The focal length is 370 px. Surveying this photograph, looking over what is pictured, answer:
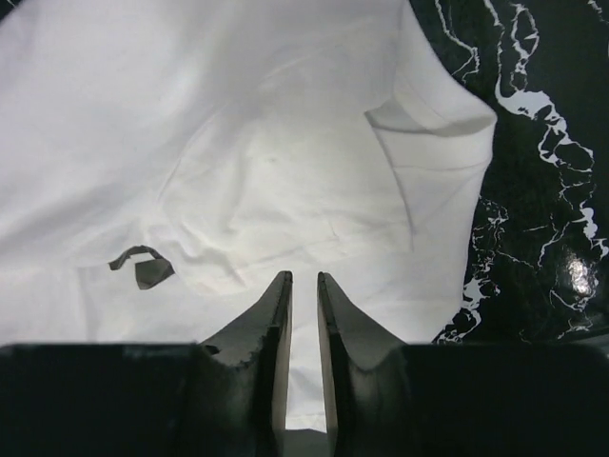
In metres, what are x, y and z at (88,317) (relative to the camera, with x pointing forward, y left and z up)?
(0.337, 0.200, -0.077)

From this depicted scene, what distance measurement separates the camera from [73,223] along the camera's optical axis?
266 mm

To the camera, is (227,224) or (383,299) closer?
(227,224)

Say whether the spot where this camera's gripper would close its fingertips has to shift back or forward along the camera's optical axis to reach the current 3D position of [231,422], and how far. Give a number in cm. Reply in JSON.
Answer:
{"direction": "back", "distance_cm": 9.7}

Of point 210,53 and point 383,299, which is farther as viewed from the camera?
point 383,299

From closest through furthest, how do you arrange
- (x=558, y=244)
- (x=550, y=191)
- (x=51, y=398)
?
(x=51, y=398) < (x=550, y=191) < (x=558, y=244)

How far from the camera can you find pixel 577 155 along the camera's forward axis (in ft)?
0.740

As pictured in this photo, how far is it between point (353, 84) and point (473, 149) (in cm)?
8.4

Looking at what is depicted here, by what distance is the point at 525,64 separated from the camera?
19.6 centimetres

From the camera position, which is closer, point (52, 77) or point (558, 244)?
point (52, 77)

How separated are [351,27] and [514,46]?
0.279 feet

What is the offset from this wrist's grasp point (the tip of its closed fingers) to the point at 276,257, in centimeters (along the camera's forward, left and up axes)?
(13.4, 2.2, 0.0)

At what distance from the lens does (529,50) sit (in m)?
0.191

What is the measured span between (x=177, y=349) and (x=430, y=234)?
25.4 centimetres

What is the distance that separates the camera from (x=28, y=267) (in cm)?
29.5

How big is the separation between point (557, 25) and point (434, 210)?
0.392 feet

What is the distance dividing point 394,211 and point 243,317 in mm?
179

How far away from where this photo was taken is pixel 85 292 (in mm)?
315

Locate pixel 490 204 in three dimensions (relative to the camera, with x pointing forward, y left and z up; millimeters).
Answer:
(250, -123, 19)

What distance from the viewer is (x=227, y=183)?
0.238 metres

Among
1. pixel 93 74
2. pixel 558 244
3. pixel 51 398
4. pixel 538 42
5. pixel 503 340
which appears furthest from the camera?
pixel 503 340

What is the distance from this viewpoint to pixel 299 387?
1.282 ft

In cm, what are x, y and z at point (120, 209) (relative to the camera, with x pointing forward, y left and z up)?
(25.7, 13.0, 1.6)

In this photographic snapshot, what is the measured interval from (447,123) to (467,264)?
0.388 feet

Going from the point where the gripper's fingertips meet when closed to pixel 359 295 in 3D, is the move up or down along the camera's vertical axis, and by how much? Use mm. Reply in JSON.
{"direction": "down", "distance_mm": 32}

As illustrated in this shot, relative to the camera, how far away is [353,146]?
0.228 metres

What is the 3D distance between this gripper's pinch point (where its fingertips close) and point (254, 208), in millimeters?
114
